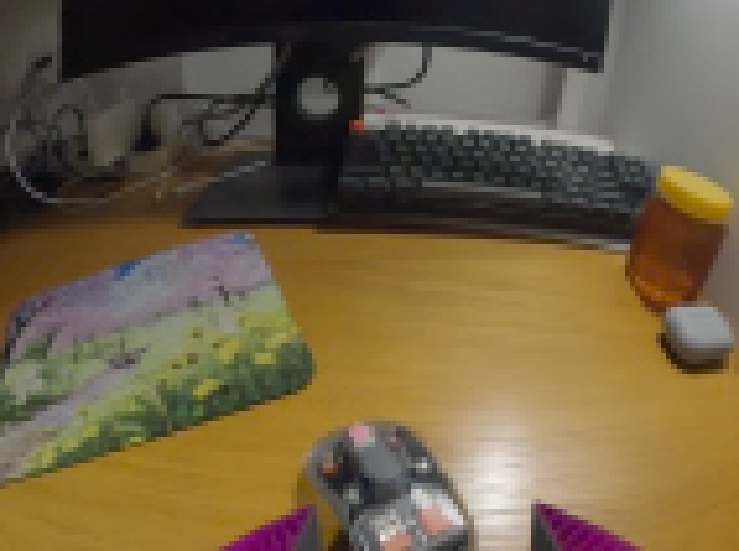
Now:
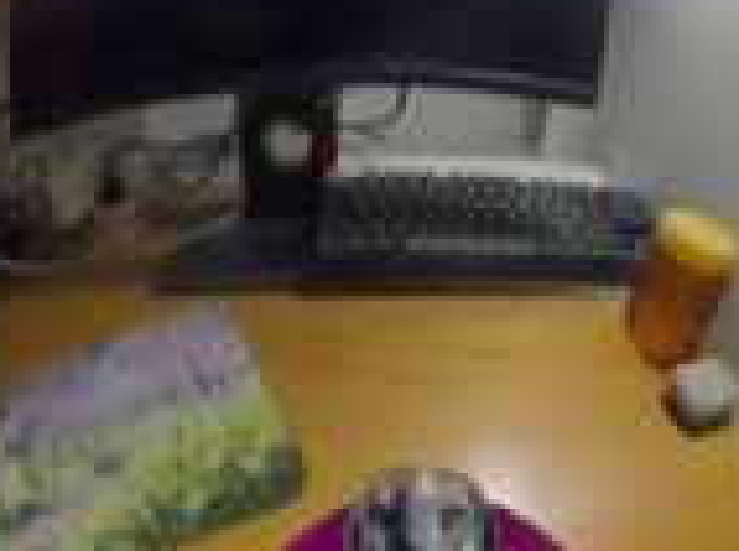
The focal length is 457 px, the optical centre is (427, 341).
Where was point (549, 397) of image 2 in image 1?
[548, 324]
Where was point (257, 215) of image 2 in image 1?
[285, 163]
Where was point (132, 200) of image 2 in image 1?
[166, 148]
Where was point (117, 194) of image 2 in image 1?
[152, 142]
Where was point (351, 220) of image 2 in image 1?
[372, 163]
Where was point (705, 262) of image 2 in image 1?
[700, 212]
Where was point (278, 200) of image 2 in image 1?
[305, 149]
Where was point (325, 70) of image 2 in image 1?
[356, 27]
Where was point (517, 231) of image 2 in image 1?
[527, 182]
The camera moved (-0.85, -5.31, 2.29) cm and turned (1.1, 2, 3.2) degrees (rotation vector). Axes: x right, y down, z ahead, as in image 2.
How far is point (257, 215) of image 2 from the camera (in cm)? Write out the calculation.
In image 1: (285, 163)
Lens distortion: too large to triangulate
Depth by eye ≈ 47.1 cm
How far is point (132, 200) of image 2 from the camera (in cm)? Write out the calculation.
In image 1: (166, 148)
Lens distortion: too large to triangulate
Depth by eye ≈ 48.7 cm
